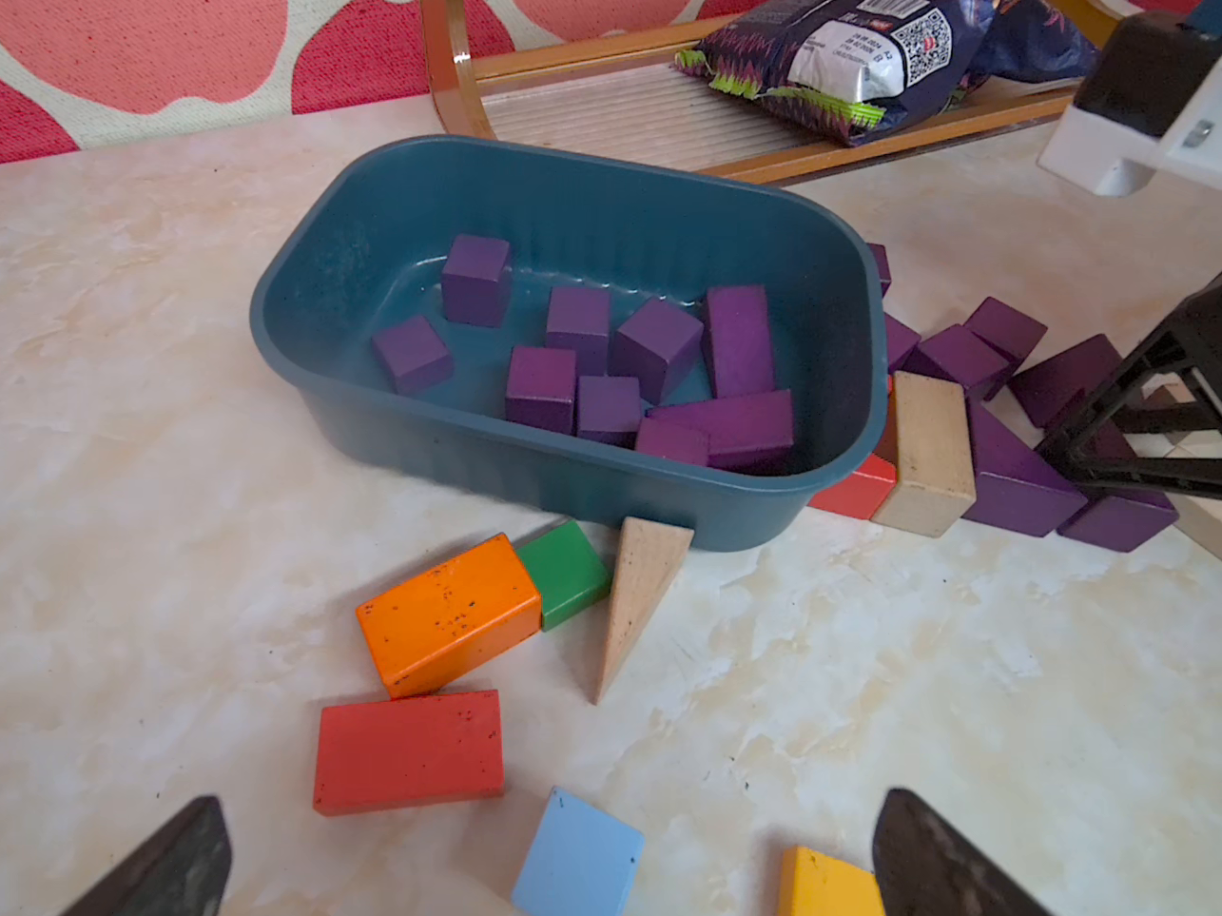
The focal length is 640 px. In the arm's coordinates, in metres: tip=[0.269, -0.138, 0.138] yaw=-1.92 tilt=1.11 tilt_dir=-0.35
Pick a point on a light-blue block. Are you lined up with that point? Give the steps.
Light-blue block: at (576, 873)
Spot straight below the gripper: (539, 890)
Offset right in the image ≈ 0.010 m
Offset up in the image ≈ 0.004 m
Image right, in the arm's axes = (cos(yaw), sin(yaw)) = (cos(-1.92), sin(-1.92)) = (-0.342, -0.940)
Image up, in the arm's axes = (-sin(yaw), cos(yaw)) = (0.940, -0.342)
Move = offset right * image right + offset up * image up = 0.010 * (-0.342, -0.940) + 0.004 * (0.940, -0.342) = (0.000, -0.011) m
Target = tip + move = (0.269, -0.138) + (0.000, -0.011) = (0.269, -0.149) m
Distance to move = sqrt(0.000^2 + (-0.011)^2) = 0.011 m
Lined up (within 0.02 m)? 0.011 < 0.02, so yes
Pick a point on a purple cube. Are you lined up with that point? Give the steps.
Purple cube: at (659, 339)
Spot straight below the gripper: (539, 890)
Offset right in the image ≈ 0.052 m
Offset up in the image ≈ 0.198 m
Image right, in the arm's axes = (cos(yaw), sin(yaw)) = (cos(-1.92), sin(-1.92)) = (-0.342, -0.940)
Image up, in the arm's axes = (-sin(yaw), cos(yaw)) = (0.940, -0.342)
Move = offset right * image right + offset up * image up = 0.052 * (-0.342, -0.940) + 0.198 * (0.940, -0.342) = (0.168, -0.117) m
Target = tip + move = (0.269, -0.138) + (0.168, -0.117) = (0.437, -0.255) m
Distance to move = sqrt(0.168^2 + (-0.117)^2) = 0.205 m
Lined up (within 0.02 m)? 0.205 >= 0.02, so no
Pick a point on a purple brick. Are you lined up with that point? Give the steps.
Purple brick: at (412, 350)
Spot straight below the gripper: (539, 890)
Offset right in the image ≈ -0.062 m
Offset up in the image ≈ 0.205 m
Image right, in the arm's axes = (cos(yaw), sin(yaw)) = (cos(-1.92), sin(-1.92)) = (-0.342, -0.940)
Image up, in the arm's axes = (-sin(yaw), cos(yaw)) = (0.940, -0.342)
Move = offset right * image right + offset up * image up = -0.062 * (-0.342, -0.940) + 0.205 * (0.940, -0.342) = (0.214, -0.012) m
Target = tip + move = (0.269, -0.138) + (0.214, -0.012) = (0.483, -0.150) m
Distance to move = sqrt(0.214^2 + (-0.012)^2) = 0.214 m
Lined up (within 0.02 m)? 0.214 >= 0.02, so no
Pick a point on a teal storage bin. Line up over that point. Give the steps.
Teal storage bin: at (646, 231)
Spot straight below the gripper: (539, 890)
Offset right in the image ≈ 0.052 m
Offset up in the image ≈ 0.261 m
Image right, in the arm's axes = (cos(yaw), sin(yaw)) = (cos(-1.92), sin(-1.92)) = (-0.342, -0.940)
Image up, in the arm's axes = (-sin(yaw), cos(yaw)) = (0.940, -0.342)
Move = offset right * image right + offset up * image up = 0.052 * (-0.342, -0.940) + 0.261 * (0.940, -0.342) = (0.228, -0.138) m
Target = tip + move = (0.269, -0.138) + (0.228, -0.138) = (0.497, -0.276) m
Distance to move = sqrt(0.228^2 + (-0.138)^2) = 0.267 m
Lined up before moving (within 0.02 m)? 0.267 >= 0.02, so no
